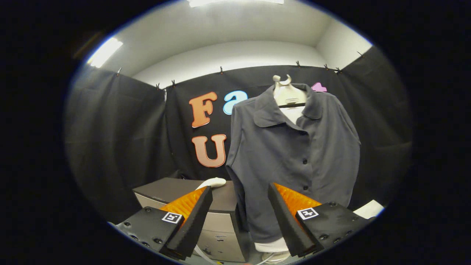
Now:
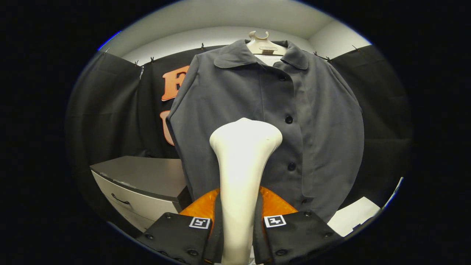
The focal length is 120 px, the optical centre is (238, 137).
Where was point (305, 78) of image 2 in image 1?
[318, 127]
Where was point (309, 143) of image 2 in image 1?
[317, 173]
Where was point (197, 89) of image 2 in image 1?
[245, 144]
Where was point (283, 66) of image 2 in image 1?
[303, 121]
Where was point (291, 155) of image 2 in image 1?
[305, 181]
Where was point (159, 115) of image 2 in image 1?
[191, 140]
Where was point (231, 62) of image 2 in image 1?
[266, 121]
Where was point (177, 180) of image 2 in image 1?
[228, 198]
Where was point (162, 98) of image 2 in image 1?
[193, 125]
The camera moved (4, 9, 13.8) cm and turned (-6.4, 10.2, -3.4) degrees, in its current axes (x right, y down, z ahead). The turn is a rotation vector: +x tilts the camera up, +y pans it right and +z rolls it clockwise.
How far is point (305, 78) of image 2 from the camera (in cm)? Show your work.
Same point in image 1: (318, 127)
Lens distortion: too large to triangulate
Depth by eye: about 20.9 cm
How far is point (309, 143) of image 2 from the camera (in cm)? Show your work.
Same point in image 1: (317, 173)
Lens distortion: too large to triangulate
Depth by eye: about 19.8 cm
